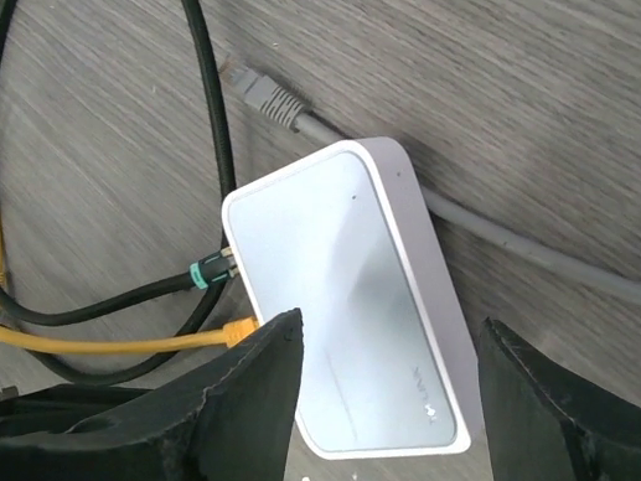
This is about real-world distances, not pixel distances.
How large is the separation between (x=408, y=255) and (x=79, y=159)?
0.22 meters

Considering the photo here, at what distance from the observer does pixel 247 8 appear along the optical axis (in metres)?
0.22

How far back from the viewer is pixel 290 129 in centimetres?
20.3

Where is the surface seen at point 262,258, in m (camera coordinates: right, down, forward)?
(-0.020, 0.006, 0.193)

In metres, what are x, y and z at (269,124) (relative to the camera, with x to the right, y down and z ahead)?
(-0.019, -0.046, 0.221)

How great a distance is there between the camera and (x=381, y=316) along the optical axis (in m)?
0.17

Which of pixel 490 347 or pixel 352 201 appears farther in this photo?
pixel 352 201

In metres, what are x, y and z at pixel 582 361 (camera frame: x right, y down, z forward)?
(0.080, 0.037, 0.154)

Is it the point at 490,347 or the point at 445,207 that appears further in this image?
the point at 445,207

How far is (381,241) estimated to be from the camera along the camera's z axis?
0.17m

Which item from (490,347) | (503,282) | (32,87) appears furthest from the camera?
(32,87)

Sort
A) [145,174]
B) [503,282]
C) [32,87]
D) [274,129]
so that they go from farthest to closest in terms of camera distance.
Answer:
[32,87]
[145,174]
[274,129]
[503,282]

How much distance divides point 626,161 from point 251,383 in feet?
0.38

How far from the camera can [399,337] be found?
0.17 metres

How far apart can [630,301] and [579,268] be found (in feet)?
0.06

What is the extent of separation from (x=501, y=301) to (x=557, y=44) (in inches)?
3.13

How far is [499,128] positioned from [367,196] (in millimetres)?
46

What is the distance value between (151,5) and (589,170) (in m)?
0.20

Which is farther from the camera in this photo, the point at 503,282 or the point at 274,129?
the point at 274,129

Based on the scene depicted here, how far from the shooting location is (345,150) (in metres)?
0.16

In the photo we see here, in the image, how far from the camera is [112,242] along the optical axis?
302 millimetres

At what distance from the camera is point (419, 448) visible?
0.551 ft

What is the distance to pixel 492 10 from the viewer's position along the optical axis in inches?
6.25
